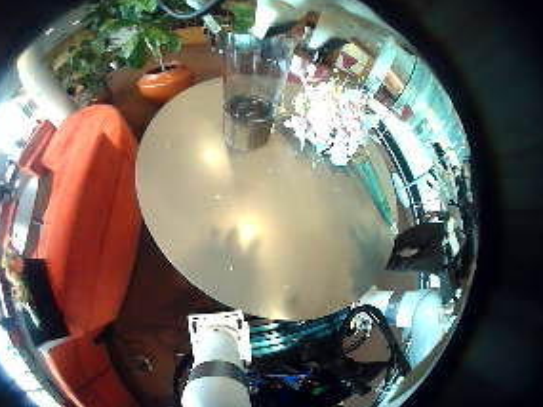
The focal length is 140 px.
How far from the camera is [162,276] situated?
0.711 meters

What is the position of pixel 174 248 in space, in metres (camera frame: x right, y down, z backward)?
(-0.178, 0.084, -0.216)

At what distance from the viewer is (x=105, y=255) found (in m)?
0.359

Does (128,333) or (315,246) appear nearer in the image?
(315,246)

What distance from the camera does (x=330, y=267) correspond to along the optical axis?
12.05 inches

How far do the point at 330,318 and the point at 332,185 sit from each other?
375 mm

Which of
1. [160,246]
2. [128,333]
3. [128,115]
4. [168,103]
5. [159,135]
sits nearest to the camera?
[160,246]

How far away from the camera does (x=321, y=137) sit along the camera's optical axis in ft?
1.276

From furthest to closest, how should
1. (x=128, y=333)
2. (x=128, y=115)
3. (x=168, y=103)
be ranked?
1. (x=128, y=115)
2. (x=128, y=333)
3. (x=168, y=103)

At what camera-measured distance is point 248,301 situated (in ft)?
0.748

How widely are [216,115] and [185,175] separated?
0.756 ft

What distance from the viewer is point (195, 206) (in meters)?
0.258

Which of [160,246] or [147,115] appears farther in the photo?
[147,115]

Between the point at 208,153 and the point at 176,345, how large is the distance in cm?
123.9

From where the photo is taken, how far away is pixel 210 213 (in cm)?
26.3

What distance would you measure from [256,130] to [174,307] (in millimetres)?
1118

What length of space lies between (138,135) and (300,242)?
1741 millimetres

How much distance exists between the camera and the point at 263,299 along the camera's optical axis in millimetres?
238

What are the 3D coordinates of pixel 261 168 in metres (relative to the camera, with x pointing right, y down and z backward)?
(-0.020, -0.084, -0.340)

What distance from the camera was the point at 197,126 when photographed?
1.104 feet

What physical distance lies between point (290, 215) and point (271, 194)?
0.061 metres

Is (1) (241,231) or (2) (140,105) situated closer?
(1) (241,231)

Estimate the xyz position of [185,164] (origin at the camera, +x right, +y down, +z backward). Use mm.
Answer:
(-191, -97, -285)
